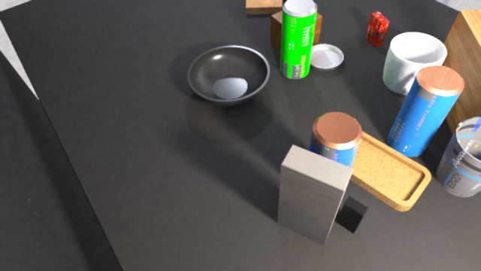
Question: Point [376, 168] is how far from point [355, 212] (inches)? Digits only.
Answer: 4.4

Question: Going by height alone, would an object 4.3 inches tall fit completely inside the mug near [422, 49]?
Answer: No

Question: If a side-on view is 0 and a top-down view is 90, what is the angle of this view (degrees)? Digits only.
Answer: 52

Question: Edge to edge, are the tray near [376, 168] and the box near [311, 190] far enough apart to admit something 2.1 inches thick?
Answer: Yes

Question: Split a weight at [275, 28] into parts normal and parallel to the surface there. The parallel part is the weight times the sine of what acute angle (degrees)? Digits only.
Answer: 90

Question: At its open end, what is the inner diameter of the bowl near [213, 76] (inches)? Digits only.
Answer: 5.3

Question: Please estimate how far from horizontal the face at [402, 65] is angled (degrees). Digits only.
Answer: 89

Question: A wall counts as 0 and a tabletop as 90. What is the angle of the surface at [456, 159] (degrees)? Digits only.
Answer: 6

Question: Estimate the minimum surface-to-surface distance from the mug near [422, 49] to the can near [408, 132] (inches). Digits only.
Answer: 1.6

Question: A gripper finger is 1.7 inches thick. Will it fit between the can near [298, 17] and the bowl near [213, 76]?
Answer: No

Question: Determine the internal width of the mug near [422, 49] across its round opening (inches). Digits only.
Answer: 3.0

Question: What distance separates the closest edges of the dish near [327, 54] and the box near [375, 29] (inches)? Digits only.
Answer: 2.8

